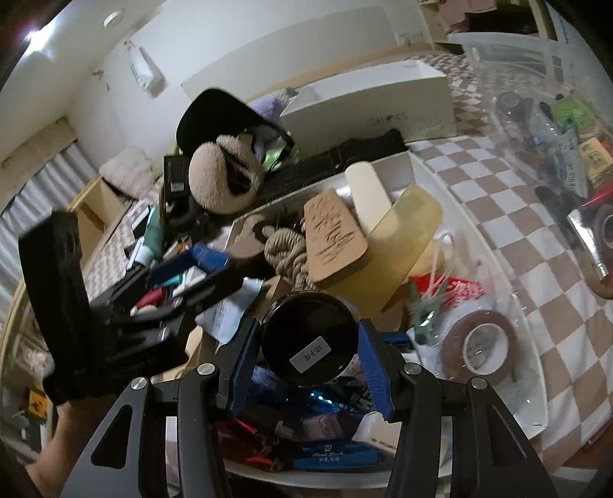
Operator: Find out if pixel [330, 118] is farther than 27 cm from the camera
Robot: yes
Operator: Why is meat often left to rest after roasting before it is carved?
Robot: Resting allows the meat to retain more of its juices when it is carved.
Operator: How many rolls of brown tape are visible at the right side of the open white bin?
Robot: One roll.
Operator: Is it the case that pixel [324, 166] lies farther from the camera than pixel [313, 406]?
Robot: yes
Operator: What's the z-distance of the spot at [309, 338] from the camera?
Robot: 11.4 cm
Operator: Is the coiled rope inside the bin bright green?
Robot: No, the coiled rope is beige rather than bright green.
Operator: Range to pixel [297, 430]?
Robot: 13.6 cm
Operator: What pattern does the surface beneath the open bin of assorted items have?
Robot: The surface has a checkered pattern of brownish and white squares.
